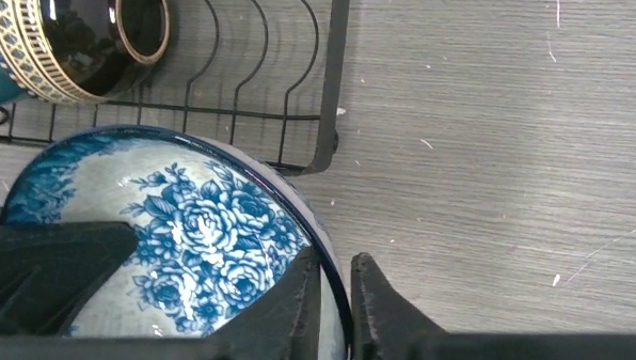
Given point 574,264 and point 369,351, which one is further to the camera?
point 574,264

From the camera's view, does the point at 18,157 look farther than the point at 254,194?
Yes

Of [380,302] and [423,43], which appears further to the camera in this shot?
[423,43]

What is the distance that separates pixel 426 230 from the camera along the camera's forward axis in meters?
0.311

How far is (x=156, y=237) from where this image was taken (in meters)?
0.169

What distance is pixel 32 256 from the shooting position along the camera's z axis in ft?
0.466

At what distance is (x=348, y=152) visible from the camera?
0.322 m

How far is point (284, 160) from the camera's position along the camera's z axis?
33.3 centimetres

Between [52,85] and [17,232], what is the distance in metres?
0.158

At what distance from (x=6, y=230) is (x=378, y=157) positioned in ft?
0.732

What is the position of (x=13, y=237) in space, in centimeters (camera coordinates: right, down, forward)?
(-8.8, 1.7, 13.7)

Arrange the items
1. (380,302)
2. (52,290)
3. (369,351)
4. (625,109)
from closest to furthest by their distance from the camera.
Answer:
(369,351) < (380,302) < (52,290) < (625,109)

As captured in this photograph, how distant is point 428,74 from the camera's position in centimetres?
30.7

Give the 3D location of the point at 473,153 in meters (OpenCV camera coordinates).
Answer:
(0.103, -0.018, 0.301)

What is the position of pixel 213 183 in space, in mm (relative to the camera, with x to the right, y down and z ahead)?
(-35, 1, 158)

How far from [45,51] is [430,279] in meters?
0.265

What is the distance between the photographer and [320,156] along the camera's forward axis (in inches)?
12.60

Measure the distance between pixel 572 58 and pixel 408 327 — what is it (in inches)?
10.58

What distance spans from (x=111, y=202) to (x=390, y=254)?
0.203m

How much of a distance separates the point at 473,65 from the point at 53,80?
0.821ft

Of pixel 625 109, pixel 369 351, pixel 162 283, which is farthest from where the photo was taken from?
pixel 625 109

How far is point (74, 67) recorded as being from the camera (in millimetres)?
265

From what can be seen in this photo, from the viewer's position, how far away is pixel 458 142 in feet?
0.996
